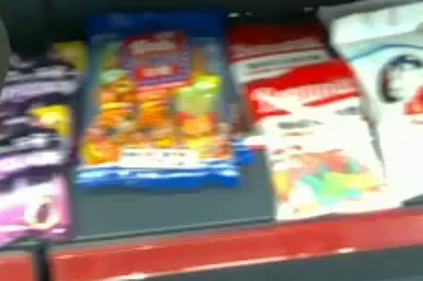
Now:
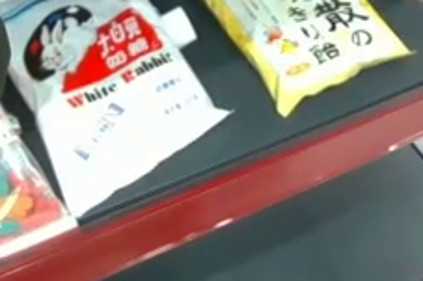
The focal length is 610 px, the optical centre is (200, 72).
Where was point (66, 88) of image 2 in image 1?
[403, 112]
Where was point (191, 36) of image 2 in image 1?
out of view
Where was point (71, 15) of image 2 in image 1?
[409, 62]
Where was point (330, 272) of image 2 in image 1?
out of view
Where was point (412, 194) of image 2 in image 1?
out of view
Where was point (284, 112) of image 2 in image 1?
out of view
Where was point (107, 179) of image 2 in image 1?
[422, 181]
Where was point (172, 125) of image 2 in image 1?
out of view
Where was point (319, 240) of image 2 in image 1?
out of view
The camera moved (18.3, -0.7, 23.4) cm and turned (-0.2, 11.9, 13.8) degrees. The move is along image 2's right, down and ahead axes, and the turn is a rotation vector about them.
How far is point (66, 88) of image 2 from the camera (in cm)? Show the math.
Match in image 1: (403, 112)
Lens distortion: small
Corrected for the turn = (403, 112) rotated by (0.2, -11.9, -13.8) degrees = (274, 76)
Parallax in x = 274 − 66 = 208 px
Pixels from centre = 274 − 200 = 74 px
Depth = (focal length × move right − pixels from centre × move ahead) / parallax = (610 × 18.3 − 74 × 23.4) / 208 = (11163 − 1731.6) / 208 = 9431.4 / 208 = 45.3 cm
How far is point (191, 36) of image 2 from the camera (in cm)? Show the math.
Match in image 1: out of view, so can't triangulate
Depth by eye ≈ 51.0 cm
